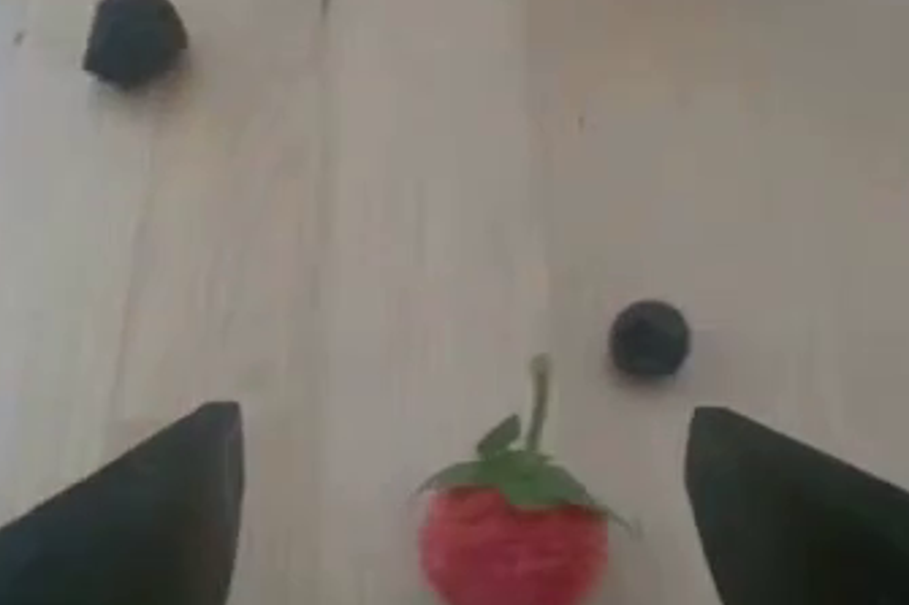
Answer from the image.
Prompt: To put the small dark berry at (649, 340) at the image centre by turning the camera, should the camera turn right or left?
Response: right

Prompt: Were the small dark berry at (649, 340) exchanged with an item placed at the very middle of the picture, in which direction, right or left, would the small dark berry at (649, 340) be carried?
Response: left

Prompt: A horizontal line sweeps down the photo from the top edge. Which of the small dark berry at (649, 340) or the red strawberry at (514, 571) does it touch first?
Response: the small dark berry

